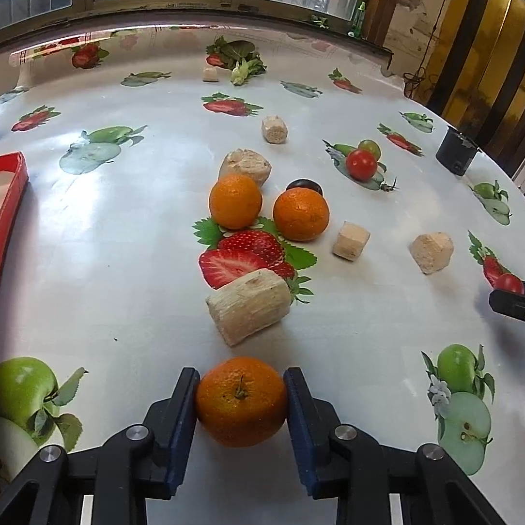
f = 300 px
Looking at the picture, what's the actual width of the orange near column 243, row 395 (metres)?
0.033m
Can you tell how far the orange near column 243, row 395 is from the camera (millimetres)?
98mm
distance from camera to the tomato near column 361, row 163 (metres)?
0.242m
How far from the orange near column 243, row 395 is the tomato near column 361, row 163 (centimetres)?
24.2cm
